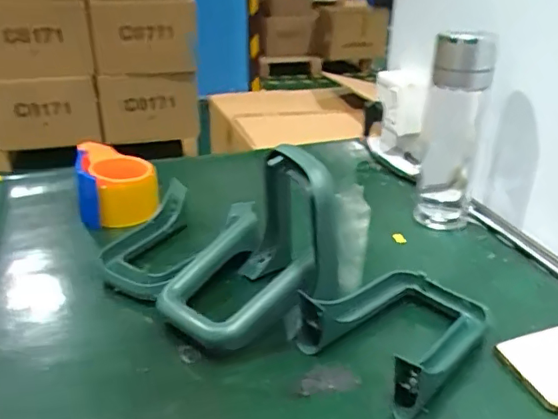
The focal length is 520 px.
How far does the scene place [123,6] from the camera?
2112 millimetres

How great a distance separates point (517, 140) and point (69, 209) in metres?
0.606

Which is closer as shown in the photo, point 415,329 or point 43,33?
point 415,329

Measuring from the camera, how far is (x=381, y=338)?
1.576 feet

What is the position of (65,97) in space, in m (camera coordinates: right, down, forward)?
(-0.927, -0.485, 2.257)

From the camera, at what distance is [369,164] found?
867 millimetres

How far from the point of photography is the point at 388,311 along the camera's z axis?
51.1 cm

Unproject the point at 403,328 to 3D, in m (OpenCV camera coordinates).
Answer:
(0.117, 0.113, 0.491)

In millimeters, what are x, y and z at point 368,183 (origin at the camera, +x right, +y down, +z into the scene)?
(140, -41, 816)

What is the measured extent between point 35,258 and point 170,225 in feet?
0.529

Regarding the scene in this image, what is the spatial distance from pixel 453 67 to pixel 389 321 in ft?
0.979

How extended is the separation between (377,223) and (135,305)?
0.331 meters

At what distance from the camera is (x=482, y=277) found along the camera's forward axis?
57.3cm

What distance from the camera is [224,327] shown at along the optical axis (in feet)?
1.516

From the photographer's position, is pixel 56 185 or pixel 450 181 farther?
pixel 56 185

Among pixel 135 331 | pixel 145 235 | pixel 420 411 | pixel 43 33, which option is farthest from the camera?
pixel 43 33

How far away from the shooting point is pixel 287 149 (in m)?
0.493

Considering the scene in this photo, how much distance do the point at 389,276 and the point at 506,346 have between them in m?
0.125

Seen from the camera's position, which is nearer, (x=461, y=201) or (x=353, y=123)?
(x=461, y=201)

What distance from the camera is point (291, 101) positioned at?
127.0 centimetres

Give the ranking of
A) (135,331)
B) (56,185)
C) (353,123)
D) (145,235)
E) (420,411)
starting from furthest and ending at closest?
(353,123) → (56,185) → (145,235) → (135,331) → (420,411)

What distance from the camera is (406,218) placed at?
0.721 m

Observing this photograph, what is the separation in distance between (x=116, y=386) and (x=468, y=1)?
91.1 cm
